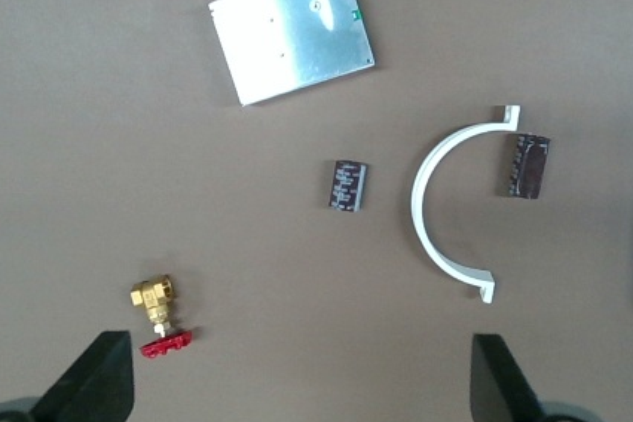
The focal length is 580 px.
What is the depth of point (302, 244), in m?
0.59
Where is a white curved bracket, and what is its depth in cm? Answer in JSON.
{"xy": [470, 275], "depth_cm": 57.4}
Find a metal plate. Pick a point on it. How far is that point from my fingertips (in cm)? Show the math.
Where the fingertips would meet: at (301, 365), depth ~ 16.4 cm
Metal plate: at (291, 33), depth ~ 52.9 cm
Ahead = object depth - fingertip depth = 52.9 - 16.4 = 36.5 cm
Right of the fingertips ~ -3.2 cm
Down from the fingertips ~ -16.7 cm
Distance = sqrt(ahead**2 + right**2 + down**2) = sqrt(36.5**2 + (-3.2)**2 + (-16.7)**2) = 40.3 cm
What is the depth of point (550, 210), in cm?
59.1
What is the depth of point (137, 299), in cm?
57.6
